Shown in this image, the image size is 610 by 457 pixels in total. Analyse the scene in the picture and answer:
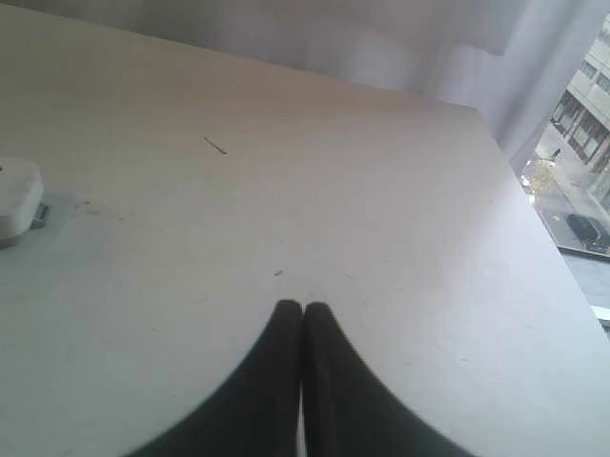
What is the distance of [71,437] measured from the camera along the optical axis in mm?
231

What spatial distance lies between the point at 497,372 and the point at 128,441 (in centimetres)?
22.4

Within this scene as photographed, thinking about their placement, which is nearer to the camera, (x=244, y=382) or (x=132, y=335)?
(x=244, y=382)

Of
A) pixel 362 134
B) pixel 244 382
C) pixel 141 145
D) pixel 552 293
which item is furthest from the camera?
pixel 362 134

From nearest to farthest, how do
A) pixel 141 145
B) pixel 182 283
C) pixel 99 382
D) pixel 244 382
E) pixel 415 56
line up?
1. pixel 244 382
2. pixel 99 382
3. pixel 182 283
4. pixel 141 145
5. pixel 415 56

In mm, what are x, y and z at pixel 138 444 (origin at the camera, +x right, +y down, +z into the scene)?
(-81, 118, 234)

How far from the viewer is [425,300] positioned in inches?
13.78

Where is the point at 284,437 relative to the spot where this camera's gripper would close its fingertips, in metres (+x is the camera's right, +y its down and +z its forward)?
(-0.002, -0.001, -0.057)

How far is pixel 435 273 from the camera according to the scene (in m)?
0.377

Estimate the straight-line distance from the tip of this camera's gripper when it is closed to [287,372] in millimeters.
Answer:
37

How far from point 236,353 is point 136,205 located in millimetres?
162

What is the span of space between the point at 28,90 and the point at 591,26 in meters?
0.693

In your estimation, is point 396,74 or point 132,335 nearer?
point 132,335

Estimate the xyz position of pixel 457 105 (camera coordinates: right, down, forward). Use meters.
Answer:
(0.221, -0.146, 0.683)

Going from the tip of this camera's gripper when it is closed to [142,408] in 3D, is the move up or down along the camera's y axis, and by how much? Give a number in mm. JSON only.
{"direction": "down", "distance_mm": 75}

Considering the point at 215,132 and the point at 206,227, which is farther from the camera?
the point at 215,132

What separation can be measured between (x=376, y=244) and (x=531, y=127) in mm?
455

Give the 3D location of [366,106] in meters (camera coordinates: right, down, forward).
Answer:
(0.084, -0.134, 0.629)

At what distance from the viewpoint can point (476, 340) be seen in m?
0.327

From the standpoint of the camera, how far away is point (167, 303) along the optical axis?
1.008ft

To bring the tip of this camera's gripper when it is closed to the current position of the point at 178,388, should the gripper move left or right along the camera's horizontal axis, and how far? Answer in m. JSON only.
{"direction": "left", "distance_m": 0.068}

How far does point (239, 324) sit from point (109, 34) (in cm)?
54.4

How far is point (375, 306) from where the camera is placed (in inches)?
13.25

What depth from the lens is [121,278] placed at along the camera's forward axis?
31.7 cm

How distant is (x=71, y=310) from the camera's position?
0.951 feet

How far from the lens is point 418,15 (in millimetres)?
644

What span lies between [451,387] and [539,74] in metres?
0.543
